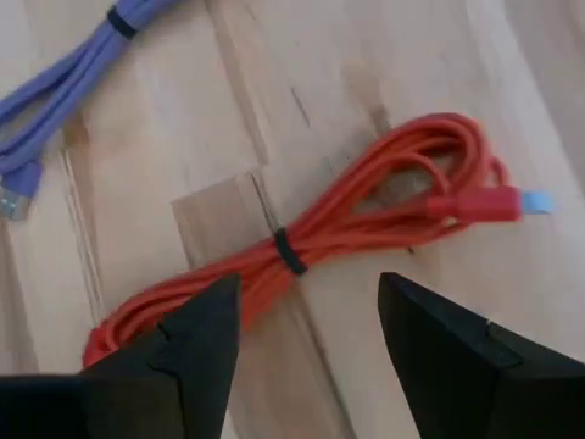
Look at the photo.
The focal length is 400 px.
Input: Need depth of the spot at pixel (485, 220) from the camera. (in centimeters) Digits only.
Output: 10.7
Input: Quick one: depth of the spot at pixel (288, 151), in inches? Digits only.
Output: 5.6
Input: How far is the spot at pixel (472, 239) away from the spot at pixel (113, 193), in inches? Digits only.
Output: 5.4
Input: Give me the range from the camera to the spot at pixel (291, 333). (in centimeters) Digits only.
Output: 13.8
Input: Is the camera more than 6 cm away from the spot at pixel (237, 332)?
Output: yes
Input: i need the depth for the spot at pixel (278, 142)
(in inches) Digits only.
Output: 5.6
